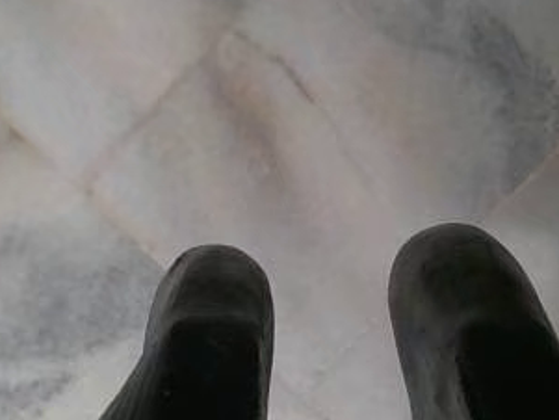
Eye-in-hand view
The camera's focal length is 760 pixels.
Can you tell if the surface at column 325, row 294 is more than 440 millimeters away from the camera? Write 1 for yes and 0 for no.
1

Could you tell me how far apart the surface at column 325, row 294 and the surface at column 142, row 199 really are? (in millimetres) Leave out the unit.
187

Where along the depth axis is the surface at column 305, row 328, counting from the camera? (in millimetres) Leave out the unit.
656

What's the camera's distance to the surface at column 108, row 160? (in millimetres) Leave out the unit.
694

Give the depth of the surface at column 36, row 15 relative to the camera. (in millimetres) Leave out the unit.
713

